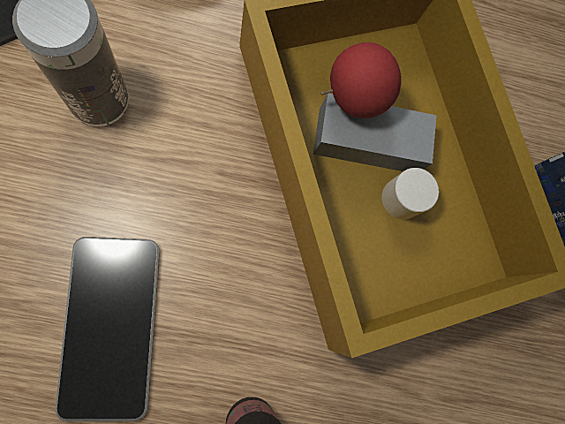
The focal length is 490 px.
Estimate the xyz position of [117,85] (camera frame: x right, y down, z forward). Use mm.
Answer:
(-135, -104, 401)

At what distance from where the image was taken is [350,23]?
0.468 meters

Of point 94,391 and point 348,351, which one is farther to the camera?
point 94,391

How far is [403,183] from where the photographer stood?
16.95 inches

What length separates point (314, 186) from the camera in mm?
382

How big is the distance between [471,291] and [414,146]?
13.9 cm

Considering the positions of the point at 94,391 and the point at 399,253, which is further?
the point at 399,253

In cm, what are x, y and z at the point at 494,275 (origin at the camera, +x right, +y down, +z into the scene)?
(20.3, 6.0, 46.6)

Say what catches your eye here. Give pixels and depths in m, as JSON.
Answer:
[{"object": "block", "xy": [376, 137], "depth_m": 0.437}, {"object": "can", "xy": [73, 56], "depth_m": 0.323}, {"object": "phone", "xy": [109, 330], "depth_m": 0.403}, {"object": "cylinder", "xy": [410, 193], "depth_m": 0.429}]

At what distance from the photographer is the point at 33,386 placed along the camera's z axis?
1.295ft

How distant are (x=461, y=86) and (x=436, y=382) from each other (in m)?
0.275

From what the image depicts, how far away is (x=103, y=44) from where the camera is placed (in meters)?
0.345

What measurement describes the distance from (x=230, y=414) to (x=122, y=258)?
15.8cm

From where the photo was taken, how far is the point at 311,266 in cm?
41.5

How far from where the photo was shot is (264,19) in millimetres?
403

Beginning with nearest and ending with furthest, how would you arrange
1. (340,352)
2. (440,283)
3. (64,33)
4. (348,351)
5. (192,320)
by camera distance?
(64,33), (348,351), (340,352), (192,320), (440,283)

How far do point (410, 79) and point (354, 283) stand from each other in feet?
0.705

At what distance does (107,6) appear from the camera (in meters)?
0.466
